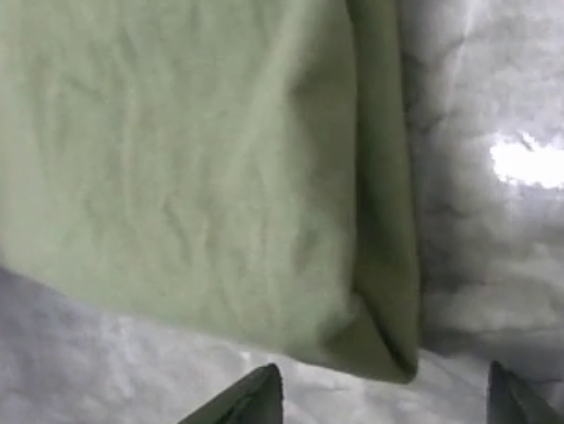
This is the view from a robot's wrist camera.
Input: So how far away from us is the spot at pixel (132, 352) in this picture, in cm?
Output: 27.3cm
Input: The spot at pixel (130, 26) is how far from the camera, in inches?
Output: 6.4in
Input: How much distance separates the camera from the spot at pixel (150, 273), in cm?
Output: 18.2cm
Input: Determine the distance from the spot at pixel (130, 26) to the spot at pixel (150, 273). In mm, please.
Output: 56mm
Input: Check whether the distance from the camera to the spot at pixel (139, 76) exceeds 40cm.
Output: no
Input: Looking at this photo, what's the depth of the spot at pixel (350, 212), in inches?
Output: 5.3in
